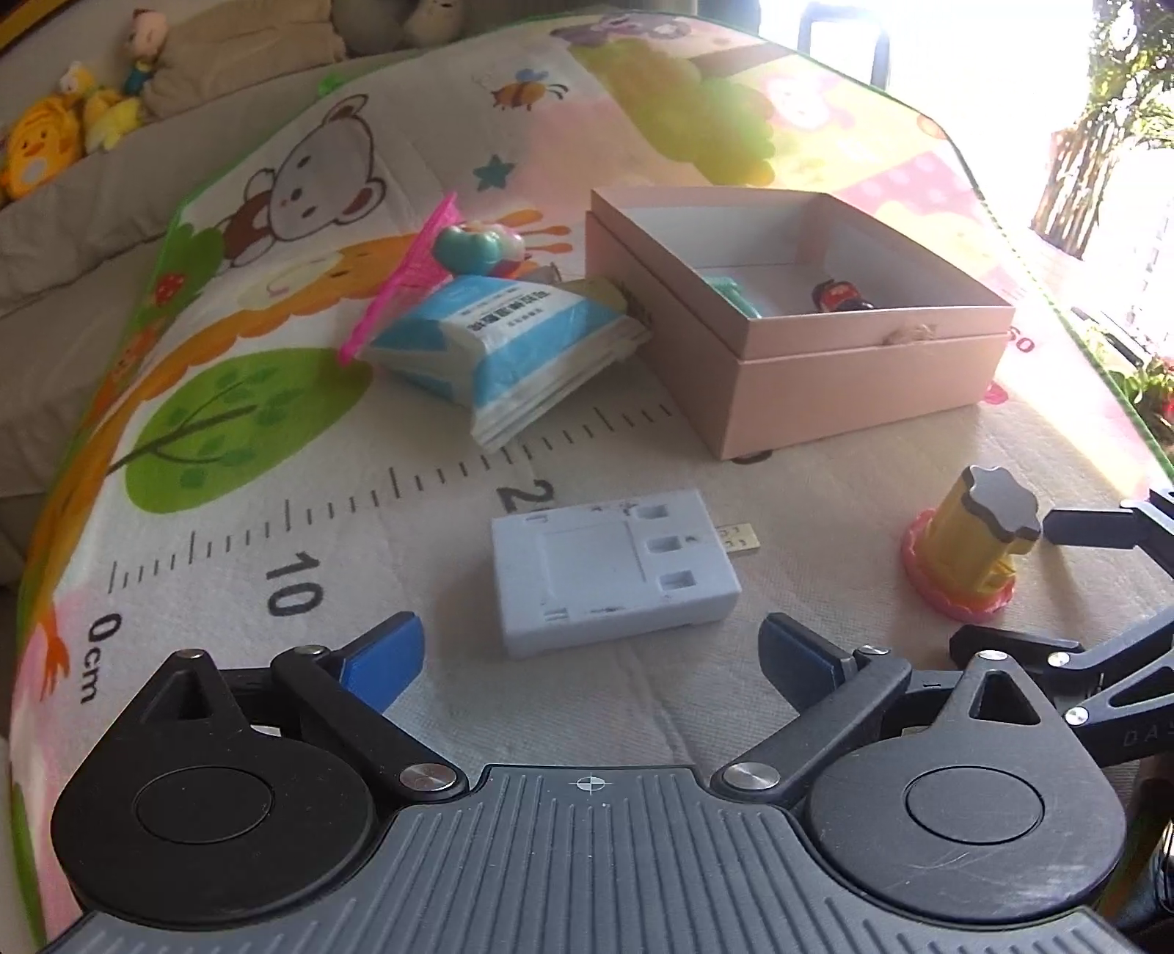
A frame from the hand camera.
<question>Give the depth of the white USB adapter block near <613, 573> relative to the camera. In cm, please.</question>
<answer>Roughly 17.4 centimeters from the viewpoint.</answer>
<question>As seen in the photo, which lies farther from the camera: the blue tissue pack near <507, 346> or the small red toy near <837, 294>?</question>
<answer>The small red toy is the farther one.</answer>
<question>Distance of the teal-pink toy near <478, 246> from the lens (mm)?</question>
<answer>Depth: 278 millimeters.</answer>
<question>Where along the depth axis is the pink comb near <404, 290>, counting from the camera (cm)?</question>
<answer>Its depth is about 30.6 centimeters.</answer>
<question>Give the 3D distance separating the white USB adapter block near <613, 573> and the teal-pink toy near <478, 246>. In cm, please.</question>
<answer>It comes to 20.1 centimeters.</answer>
